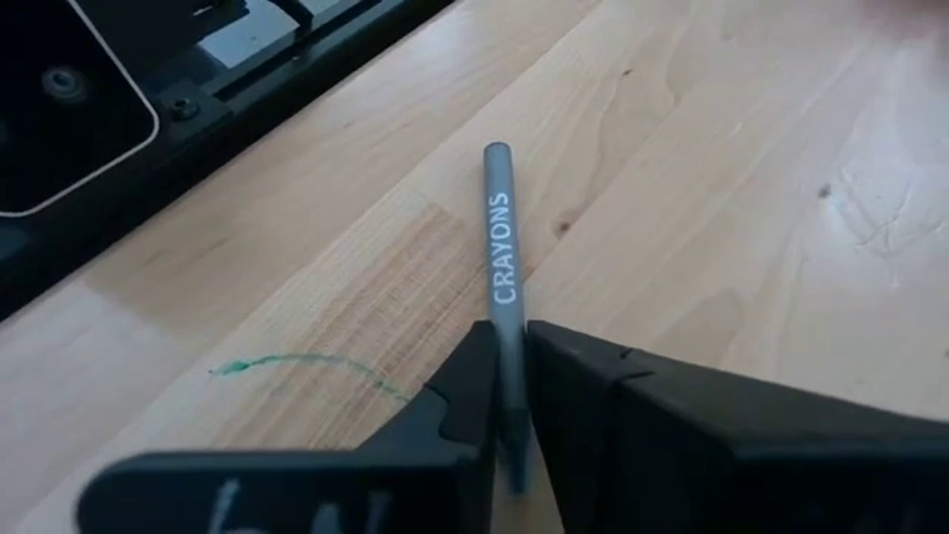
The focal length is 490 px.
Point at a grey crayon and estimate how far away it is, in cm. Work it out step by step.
Pixel: (500, 252)
Edge pixels: (495, 142), (519, 495)
Span in pixels = √((519 − 495)² + (495 − 142)²) = 354 px
Physical span ≈ 8.8 cm
Depth = focal length × physical span ÷ span in pixels = 490 × 8.8 ÷ 354 = 12.2 cm
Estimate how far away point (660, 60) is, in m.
0.16
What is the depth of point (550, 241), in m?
0.13
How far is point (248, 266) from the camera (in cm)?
12.4
